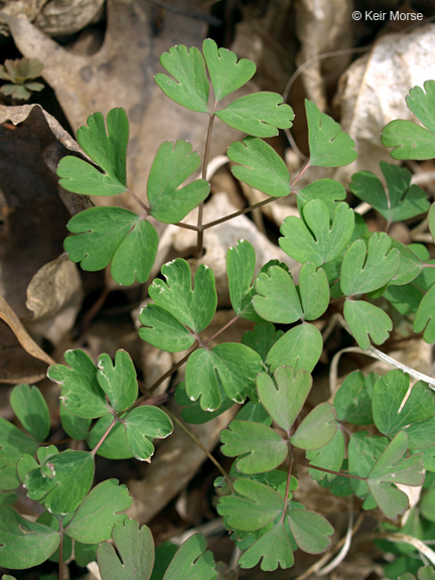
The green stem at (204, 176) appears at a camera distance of 0.123 meters.
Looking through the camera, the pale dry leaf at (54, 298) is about 0.143 meters away.
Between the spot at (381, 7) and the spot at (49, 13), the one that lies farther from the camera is the spot at (381, 7).
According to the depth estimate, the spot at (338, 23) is 0.170 meters from the camera.
